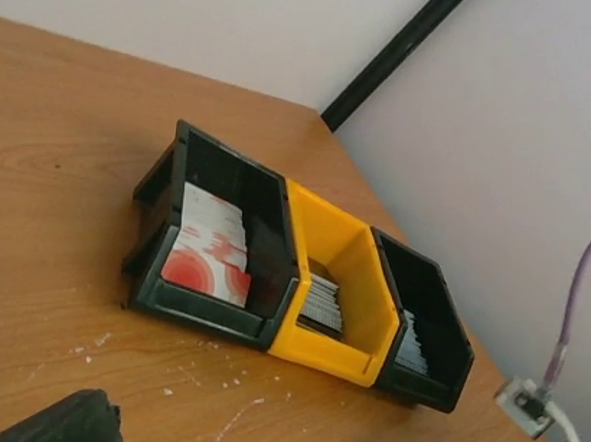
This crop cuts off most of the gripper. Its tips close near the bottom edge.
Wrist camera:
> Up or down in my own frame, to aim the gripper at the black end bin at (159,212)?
Down
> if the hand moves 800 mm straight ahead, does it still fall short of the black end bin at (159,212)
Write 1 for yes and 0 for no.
0
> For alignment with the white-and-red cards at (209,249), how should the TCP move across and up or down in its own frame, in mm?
Left: 146 mm, down: 160 mm
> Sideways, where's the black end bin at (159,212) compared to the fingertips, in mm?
Left: 170 mm
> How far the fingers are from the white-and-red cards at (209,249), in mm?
About 423 mm
